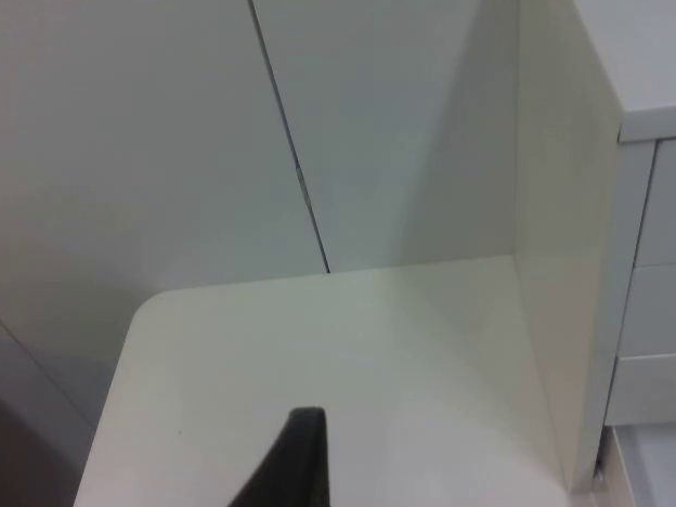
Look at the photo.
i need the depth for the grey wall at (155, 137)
60.7 cm
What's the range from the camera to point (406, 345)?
64.5 cm
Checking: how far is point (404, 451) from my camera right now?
56.3 cm
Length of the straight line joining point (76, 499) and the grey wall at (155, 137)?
32.9 cm
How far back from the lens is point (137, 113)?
58.9 cm
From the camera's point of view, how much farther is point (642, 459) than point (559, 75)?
8.7 cm
